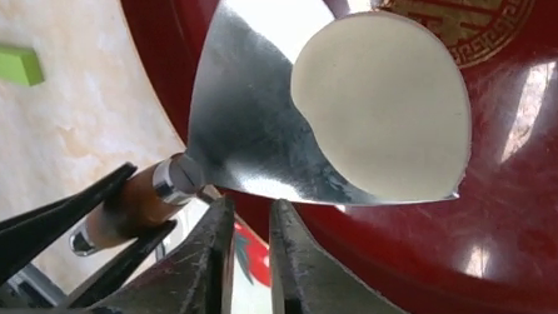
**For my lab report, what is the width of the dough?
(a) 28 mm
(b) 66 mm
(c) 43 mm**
(c)

